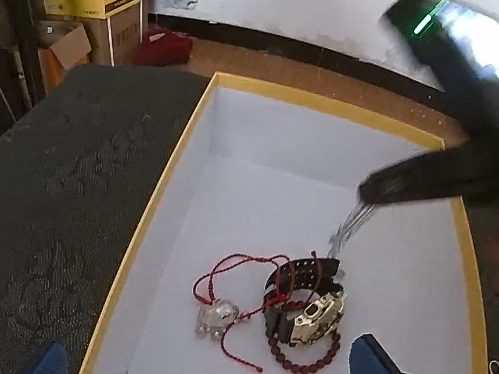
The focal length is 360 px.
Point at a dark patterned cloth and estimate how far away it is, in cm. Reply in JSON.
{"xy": [14, 265], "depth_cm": 30.3}
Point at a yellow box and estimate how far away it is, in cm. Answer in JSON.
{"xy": [79, 3], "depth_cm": 96.6}
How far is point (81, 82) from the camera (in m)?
0.481
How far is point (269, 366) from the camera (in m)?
0.269
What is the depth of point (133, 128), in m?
0.423
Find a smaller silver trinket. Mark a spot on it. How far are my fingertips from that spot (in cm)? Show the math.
Where the fingertips would meet: at (204, 332), depth ≈ 13.1 cm
Smaller silver trinket: at (214, 320), depth ≈ 28.4 cm
Ahead = object depth - fingertip depth = 28.4 - 13.1 = 15.3 cm
Right of the fingertips ≈ 0.8 cm
Down from the fingertips ≈ 3.1 cm
Distance = √(ahead² + right² + down²) = √(15.3² + 0.8² + 3.1²) = 15.6 cm
